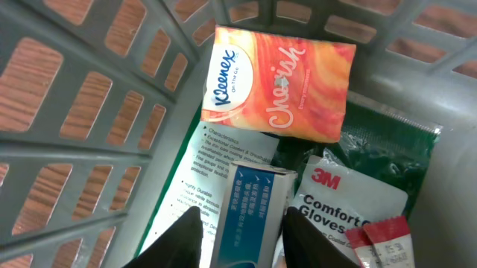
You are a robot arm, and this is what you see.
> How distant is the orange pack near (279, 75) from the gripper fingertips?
Roughly 72 mm.
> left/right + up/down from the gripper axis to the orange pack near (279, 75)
Right 21 mm; up 45 mm.
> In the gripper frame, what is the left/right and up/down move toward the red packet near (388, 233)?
Right 79 mm; down 30 mm.
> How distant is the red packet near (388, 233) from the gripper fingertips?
Roughly 86 mm.
